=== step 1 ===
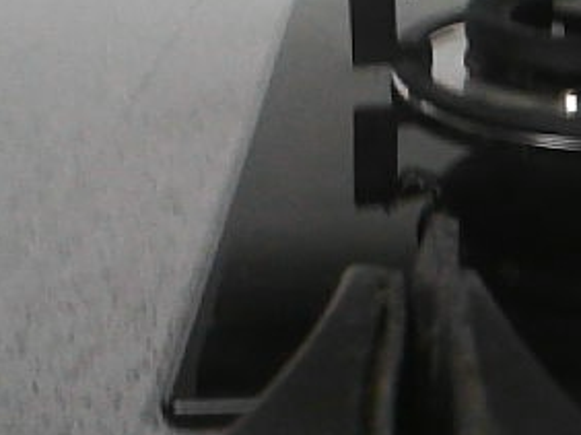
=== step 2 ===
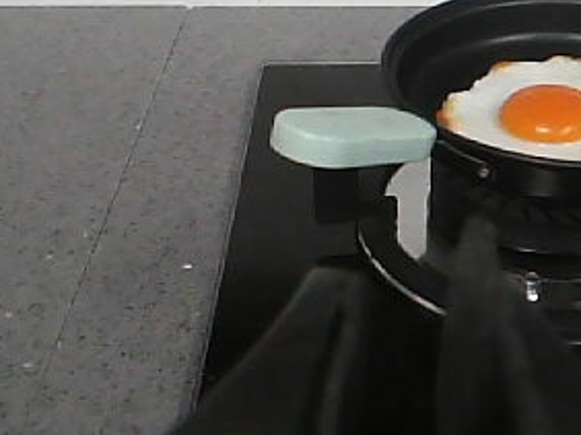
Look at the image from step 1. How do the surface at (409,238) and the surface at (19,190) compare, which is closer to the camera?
the surface at (409,238)

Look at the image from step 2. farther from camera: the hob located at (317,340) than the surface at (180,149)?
no

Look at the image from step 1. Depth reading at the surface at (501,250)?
roughly 32.1 centimeters

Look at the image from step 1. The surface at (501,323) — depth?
roughly 10.6 centimeters

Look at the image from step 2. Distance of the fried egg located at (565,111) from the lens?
roughly 40.2 centimeters

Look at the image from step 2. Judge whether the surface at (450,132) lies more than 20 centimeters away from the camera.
yes

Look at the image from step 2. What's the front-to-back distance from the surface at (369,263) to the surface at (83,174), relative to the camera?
roughly 7.8 centimeters

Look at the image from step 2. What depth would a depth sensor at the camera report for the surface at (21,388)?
roughly 40.5 centimeters

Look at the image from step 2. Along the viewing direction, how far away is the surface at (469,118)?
roughly 41.5 centimeters

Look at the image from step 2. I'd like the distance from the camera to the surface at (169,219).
roughly 49.0 centimeters

